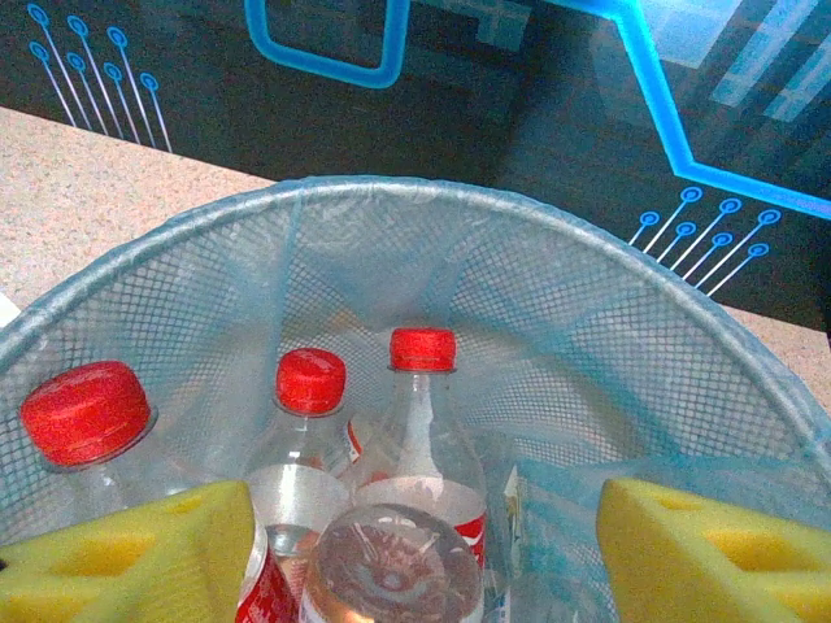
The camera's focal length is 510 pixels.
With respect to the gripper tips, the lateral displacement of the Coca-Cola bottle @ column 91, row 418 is 3.6 in left.
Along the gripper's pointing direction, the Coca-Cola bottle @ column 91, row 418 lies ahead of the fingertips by 1.7 in.
